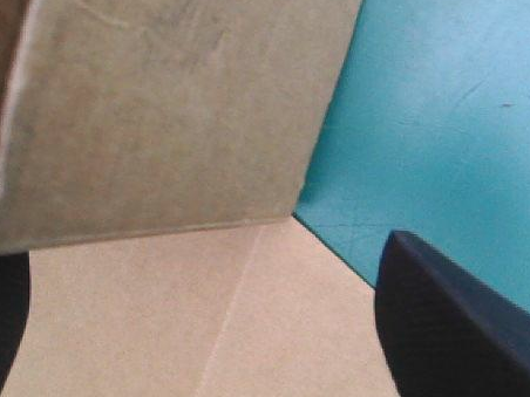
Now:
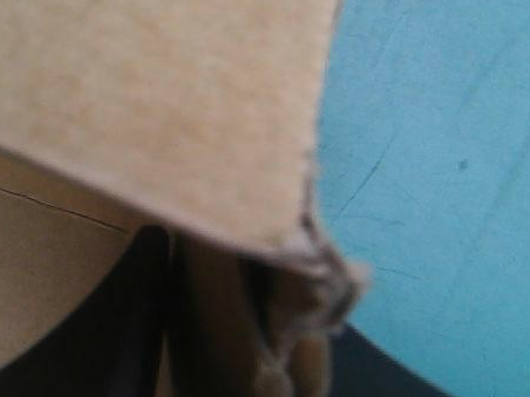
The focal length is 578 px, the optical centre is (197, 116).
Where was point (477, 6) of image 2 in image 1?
out of view
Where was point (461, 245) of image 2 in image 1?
out of view
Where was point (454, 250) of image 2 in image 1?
out of view
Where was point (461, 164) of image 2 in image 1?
out of view
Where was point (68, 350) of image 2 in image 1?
on the gripper
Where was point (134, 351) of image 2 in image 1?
on the gripper
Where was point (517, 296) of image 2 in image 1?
out of view
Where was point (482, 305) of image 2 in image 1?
out of view
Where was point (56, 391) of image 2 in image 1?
on the gripper
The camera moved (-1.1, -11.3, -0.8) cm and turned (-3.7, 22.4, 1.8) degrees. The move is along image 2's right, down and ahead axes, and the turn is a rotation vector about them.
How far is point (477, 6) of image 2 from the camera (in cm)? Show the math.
In image 1: out of view, so can't triangulate
Depth ≈ 24.8 cm
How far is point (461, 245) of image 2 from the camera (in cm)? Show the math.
In image 1: out of view, so can't triangulate
Depth ≈ 25.6 cm
